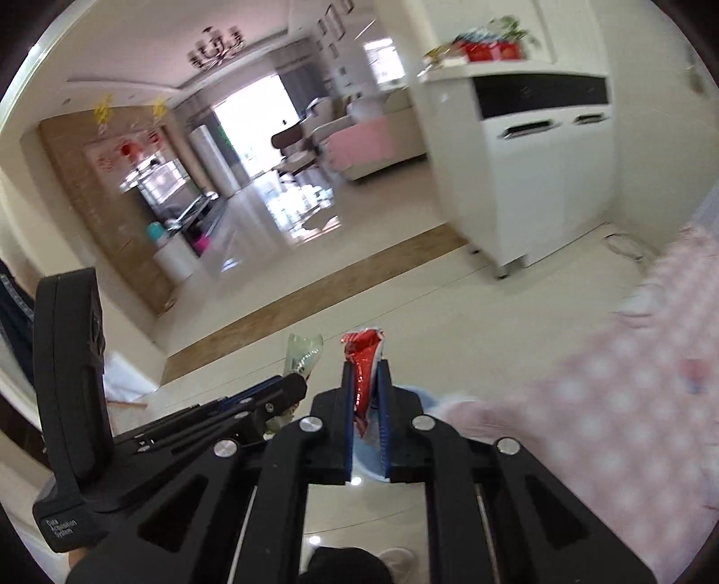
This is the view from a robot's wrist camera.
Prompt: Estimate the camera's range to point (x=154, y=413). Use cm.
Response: approx. 125.7cm

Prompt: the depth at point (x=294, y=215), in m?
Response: approx. 2.525m

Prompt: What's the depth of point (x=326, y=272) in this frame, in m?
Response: approx. 1.606m

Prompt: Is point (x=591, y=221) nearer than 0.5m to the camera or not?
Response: no

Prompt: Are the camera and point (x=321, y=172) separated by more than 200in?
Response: no

